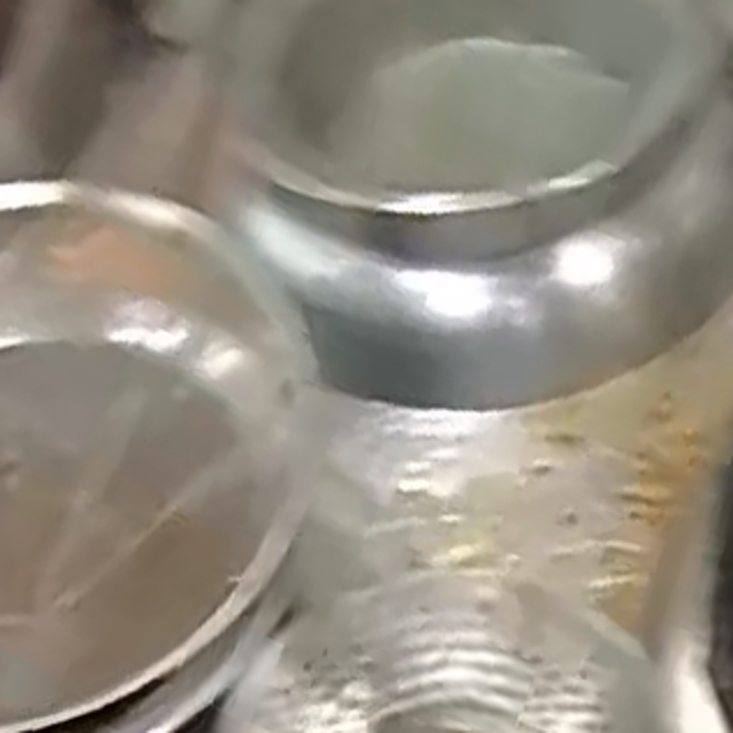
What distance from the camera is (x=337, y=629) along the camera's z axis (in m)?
0.816

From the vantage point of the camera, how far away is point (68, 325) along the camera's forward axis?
0.881 metres

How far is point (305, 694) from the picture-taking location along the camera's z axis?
0.828 m

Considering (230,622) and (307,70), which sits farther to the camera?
(307,70)

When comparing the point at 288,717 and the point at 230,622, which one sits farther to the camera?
the point at 288,717

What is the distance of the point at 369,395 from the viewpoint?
3.259ft

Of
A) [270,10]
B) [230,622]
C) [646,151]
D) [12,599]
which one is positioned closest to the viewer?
[230,622]

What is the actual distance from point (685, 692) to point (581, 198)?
346 millimetres

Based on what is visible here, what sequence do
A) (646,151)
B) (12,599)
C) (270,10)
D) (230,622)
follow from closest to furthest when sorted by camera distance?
(230,622) < (12,599) < (646,151) < (270,10)

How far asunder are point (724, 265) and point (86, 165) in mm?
510

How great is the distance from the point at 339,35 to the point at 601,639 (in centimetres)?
49.2

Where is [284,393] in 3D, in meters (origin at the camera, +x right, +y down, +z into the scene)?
(-0.040, 0.014, 0.802)

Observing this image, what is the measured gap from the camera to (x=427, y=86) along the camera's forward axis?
1.141 meters

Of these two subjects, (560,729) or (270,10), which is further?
(270,10)

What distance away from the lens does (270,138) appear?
1.136 metres

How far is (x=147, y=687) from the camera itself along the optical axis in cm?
74.1

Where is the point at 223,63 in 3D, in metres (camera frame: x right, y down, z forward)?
(-0.093, -0.199, 1.099)

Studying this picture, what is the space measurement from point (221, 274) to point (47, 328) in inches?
4.71

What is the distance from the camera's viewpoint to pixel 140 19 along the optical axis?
4.106 feet

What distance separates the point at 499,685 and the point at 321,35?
48.5cm

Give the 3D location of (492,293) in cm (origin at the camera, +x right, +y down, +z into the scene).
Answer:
(8.7, -5.0, 110.3)

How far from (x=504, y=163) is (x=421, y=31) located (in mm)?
109

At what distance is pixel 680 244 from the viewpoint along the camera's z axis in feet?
3.319
